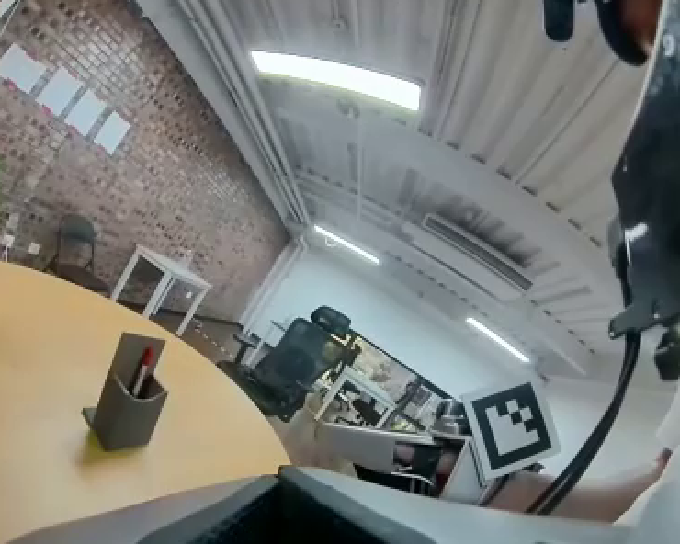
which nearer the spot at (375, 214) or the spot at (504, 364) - The spot at (375, 214)
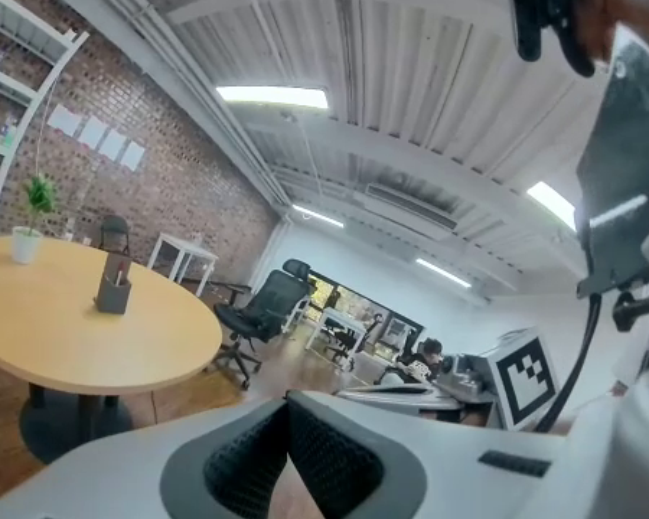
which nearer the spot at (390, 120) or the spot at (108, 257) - The spot at (108, 257)
